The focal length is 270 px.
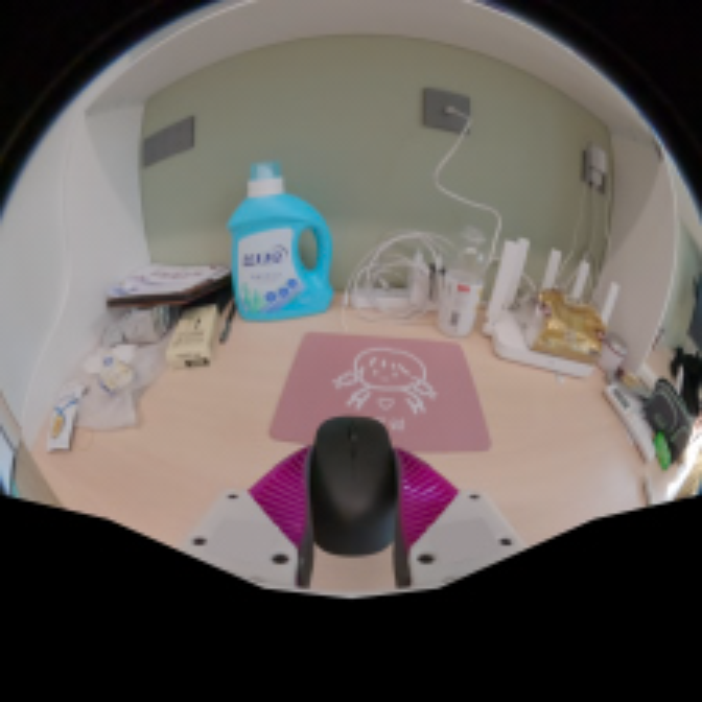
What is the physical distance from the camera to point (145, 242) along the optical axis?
52.4 cm

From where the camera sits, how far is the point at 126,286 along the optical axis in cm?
44.3

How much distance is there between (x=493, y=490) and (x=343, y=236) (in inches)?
19.13

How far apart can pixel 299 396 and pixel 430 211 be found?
15.78 inches

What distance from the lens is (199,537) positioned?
6.2cm

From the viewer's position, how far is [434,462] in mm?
269

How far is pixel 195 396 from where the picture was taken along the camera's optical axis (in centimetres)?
32.9

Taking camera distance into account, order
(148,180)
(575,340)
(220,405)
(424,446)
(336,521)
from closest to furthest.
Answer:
(336,521) < (424,446) < (220,405) < (575,340) < (148,180)

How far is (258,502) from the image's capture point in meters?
0.089

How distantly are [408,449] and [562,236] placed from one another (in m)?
0.553

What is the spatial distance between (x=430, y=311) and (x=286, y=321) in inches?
10.71

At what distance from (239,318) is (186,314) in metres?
0.106

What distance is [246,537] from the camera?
0.067 m

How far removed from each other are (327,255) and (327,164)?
178 mm

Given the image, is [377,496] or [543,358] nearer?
[377,496]

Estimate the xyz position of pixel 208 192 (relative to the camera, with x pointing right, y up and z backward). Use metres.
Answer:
(-0.307, 0.338, -0.456)

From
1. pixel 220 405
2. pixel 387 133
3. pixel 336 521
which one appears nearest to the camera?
pixel 336 521

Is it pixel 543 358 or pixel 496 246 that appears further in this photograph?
pixel 496 246

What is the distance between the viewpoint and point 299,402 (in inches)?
13.07

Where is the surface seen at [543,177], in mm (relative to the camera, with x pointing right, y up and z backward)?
(389, 350, -357)

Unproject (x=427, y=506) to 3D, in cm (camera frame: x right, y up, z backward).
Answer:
(2.9, -5.9, -8.8)

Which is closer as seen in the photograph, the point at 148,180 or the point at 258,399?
the point at 258,399

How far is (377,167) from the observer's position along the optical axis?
0.413 metres
